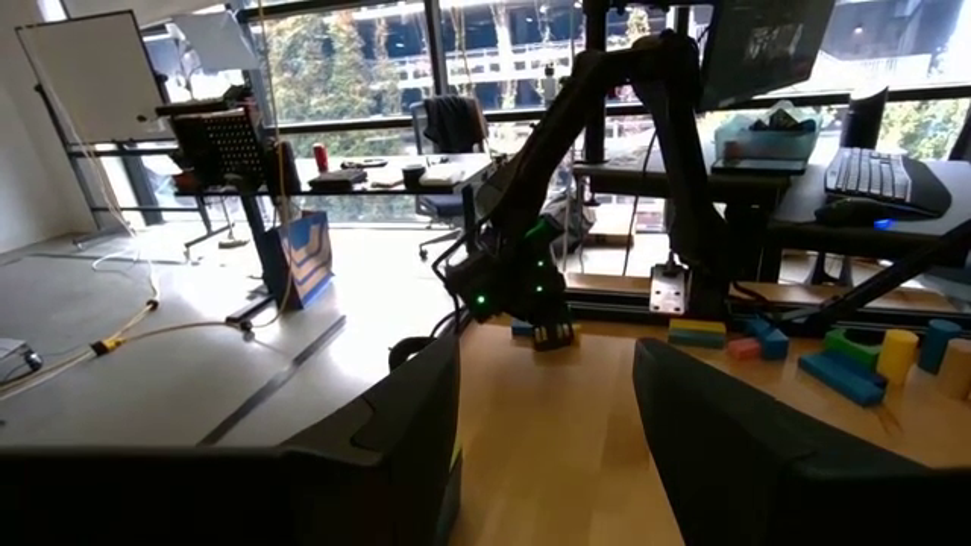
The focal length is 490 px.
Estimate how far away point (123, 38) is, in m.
3.363
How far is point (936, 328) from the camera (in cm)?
57.7
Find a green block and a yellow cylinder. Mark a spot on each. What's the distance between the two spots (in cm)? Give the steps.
Green block: pixel (865, 354), depth ~ 59.4 cm
Yellow cylinder: pixel (898, 351), depth ~ 56.9 cm
Offset in the image plane ~ 2.1 cm
Depth offset = 59.4 - 56.9 = 2.5 cm
Total distance = sqrt(offset in the image plane**2 + depth offset**2) = sqrt(2.1**2 + 2.5**2) = 3.3 cm
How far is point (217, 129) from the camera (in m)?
2.245
